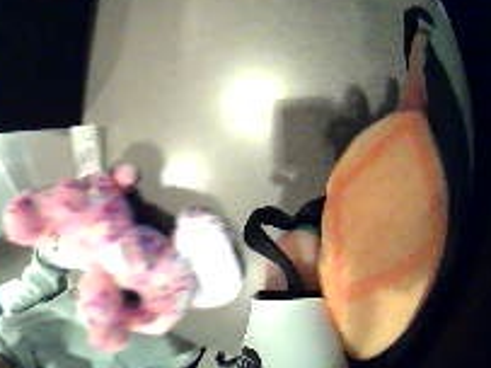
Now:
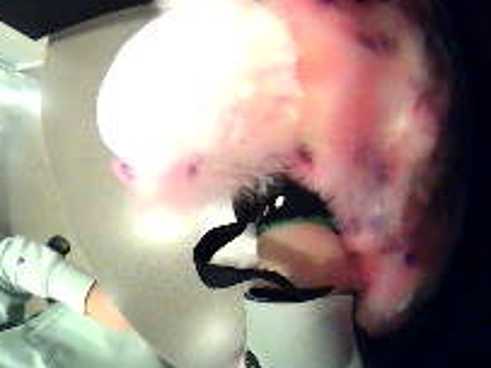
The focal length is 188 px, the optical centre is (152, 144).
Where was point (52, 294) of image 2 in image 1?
[80, 266]
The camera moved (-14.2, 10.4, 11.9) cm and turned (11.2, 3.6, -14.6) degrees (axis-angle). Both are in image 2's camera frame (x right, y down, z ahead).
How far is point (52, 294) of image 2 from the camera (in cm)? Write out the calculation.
In image 1: (80, 266)
Lens distortion: too large to triangulate
Estimated depth ≈ 20.5 cm
